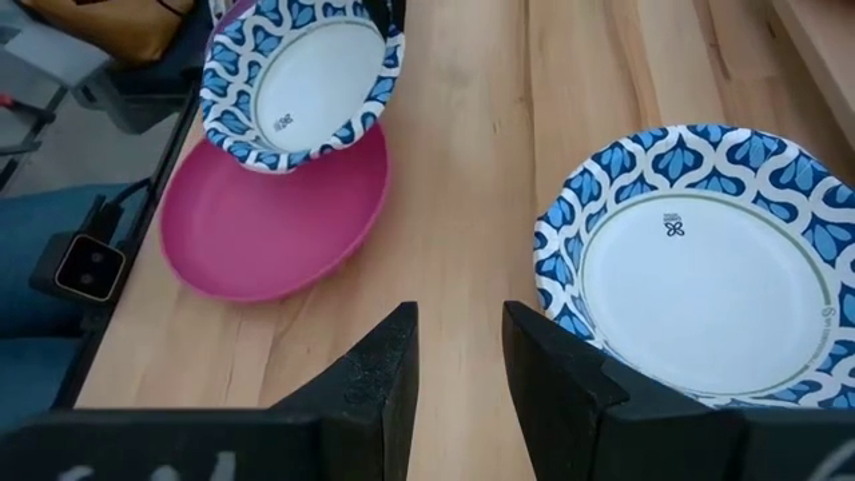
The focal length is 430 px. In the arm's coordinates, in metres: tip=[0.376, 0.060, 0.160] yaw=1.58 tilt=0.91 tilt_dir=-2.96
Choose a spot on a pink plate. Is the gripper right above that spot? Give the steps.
Pink plate: pixel (273, 213)
Spot straight below the gripper: (505, 418)
Gap right in the picture ≈ -0.175 m
Gap up in the picture ≈ 0.163 m
Picture right, in the arm's axes = (cos(yaw), sin(yaw)) = (cos(1.58), sin(1.58)) = (-0.009, 1.000)
Picture up, in the arm's axes = (-sin(yaw), cos(yaw)) = (-1.000, -0.009)
Move = gap right × picture right + gap up × picture up = -0.175 × (-0.009, 1.000) + 0.163 × (-1.000, -0.009) = (-0.161, -0.176) m
Target = tip + move = (0.376, 0.060) + (-0.161, -0.176) = (0.215, -0.116) m
Distance to move = √((-0.161)² + (-0.176)²) = 0.239 m
Lined up (within 0.02 m)? 0.239 ≥ 0.02, so no
